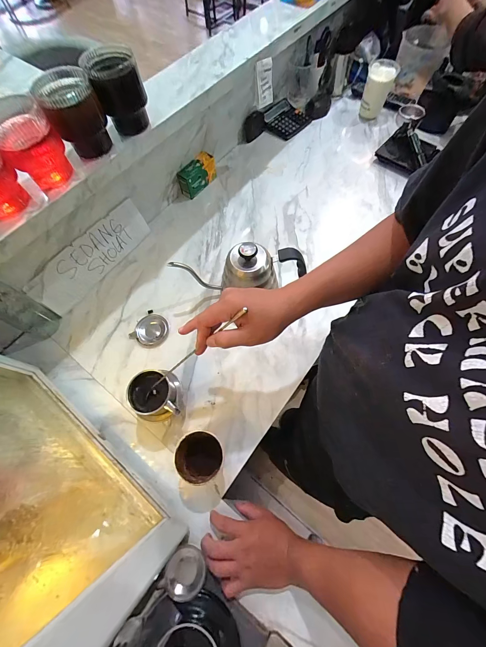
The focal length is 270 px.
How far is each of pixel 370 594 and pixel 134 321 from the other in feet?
1.928

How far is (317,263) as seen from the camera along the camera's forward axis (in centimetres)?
67.0

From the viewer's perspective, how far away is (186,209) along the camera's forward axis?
30.35 inches

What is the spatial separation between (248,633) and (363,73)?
4.599 ft

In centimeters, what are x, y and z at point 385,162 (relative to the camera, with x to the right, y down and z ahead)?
(41.5, -47.0, 77.6)

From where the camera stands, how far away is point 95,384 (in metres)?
0.565

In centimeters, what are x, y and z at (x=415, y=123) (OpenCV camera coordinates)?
(48.3, -56.0, 74.7)

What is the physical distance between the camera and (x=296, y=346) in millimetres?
583

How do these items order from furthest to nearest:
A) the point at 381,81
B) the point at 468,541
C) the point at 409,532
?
the point at 381,81 → the point at 409,532 → the point at 468,541

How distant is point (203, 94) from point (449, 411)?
2.187 feet

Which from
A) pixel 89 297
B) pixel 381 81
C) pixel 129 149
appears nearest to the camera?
pixel 129 149

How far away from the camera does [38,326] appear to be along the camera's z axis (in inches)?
23.30

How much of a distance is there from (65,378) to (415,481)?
629mm

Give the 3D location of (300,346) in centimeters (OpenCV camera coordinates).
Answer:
(12.5, 5.0, 58.3)

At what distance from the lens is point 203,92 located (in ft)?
1.752

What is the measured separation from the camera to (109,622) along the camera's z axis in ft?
0.674

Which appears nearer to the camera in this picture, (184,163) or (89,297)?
(89,297)

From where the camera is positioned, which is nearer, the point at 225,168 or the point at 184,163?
the point at 184,163

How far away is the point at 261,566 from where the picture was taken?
0.401 m

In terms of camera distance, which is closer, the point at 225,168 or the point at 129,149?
the point at 129,149

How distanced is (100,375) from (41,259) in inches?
10.90

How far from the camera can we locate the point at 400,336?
0.819 ft
